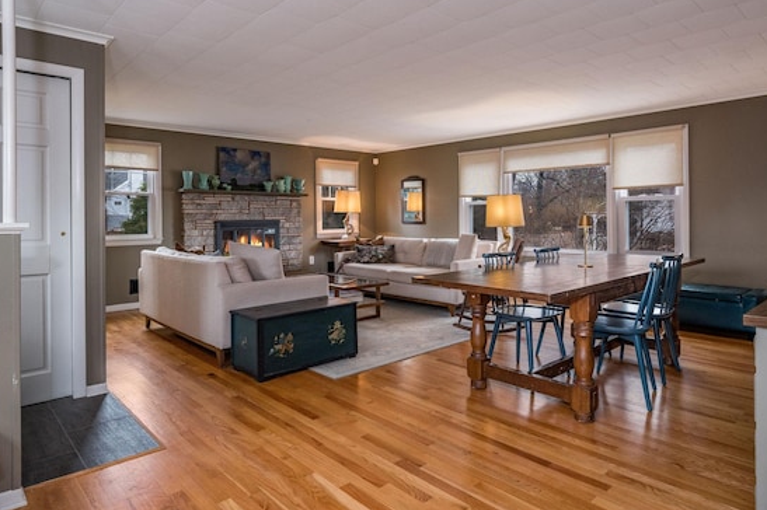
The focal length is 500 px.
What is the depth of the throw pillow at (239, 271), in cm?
402.7
